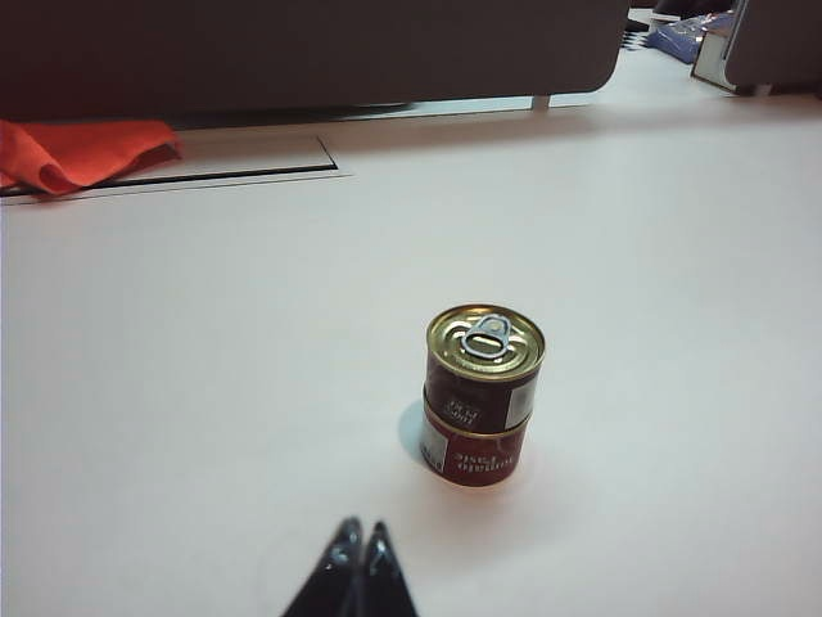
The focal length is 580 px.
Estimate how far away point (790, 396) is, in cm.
35.4
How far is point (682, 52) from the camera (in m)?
1.084
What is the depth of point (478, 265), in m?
0.454
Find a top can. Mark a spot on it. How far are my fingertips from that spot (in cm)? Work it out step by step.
Where the fingertips would meet: at (364, 544), depth ≈ 9.5 cm
Top can: at (480, 341), depth ≈ 26.5 cm
Ahead = object depth - fingertip depth = 26.5 - 9.5 = 17.0 cm
Right of the fingertips ≈ 3.6 cm
Down from the fingertips ≈ -2.4 cm
Distance = √(ahead² + right² + down²) = √(17.0² + 3.6² + (-2.4)²) = 17.5 cm
